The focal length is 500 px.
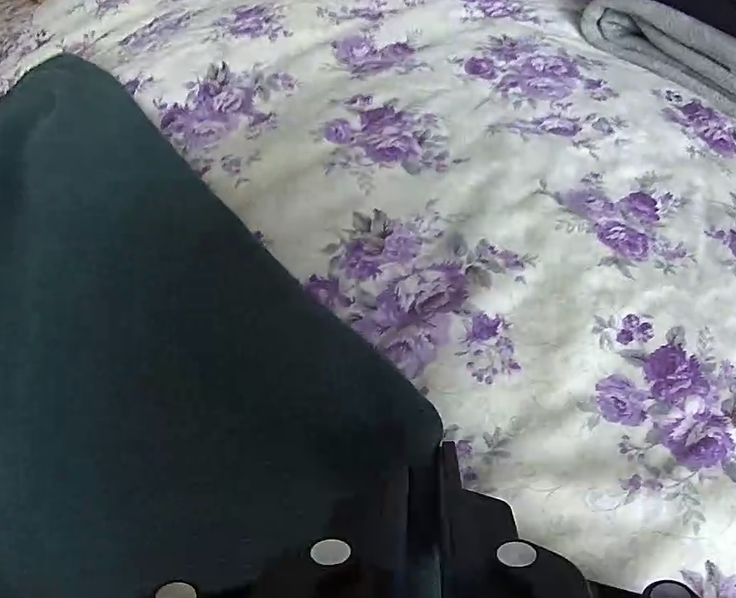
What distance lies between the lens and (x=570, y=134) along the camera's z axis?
0.199 meters

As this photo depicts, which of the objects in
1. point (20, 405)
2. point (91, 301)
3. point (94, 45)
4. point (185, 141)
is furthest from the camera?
point (94, 45)

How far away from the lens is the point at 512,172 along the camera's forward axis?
187 millimetres

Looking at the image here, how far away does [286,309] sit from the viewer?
15.4cm

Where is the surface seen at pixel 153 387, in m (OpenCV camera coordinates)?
(-0.067, 0.026, 0.143)

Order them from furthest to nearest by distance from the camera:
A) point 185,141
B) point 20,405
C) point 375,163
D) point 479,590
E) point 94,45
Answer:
point 94,45, point 185,141, point 375,163, point 20,405, point 479,590

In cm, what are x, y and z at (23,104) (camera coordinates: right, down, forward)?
(-22.2, -12.5, 24.4)

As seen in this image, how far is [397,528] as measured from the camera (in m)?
0.082

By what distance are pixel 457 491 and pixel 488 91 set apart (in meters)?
0.195

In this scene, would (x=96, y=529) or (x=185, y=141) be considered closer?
(x=96, y=529)

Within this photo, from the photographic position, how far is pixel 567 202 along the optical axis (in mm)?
174

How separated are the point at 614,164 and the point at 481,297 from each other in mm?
93

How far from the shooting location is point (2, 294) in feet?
0.546

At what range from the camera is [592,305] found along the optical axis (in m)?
0.146

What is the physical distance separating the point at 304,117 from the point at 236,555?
18.6 cm

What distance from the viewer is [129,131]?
0.214 m

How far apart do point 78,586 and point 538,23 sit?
355 mm

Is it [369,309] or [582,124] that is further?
[582,124]

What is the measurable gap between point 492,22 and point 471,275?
19.9 centimetres

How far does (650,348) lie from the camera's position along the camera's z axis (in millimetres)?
134

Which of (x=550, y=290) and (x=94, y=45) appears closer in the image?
(x=550, y=290)

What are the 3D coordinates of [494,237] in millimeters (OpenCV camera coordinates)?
(43, -21, 167)

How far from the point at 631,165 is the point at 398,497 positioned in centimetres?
16.9
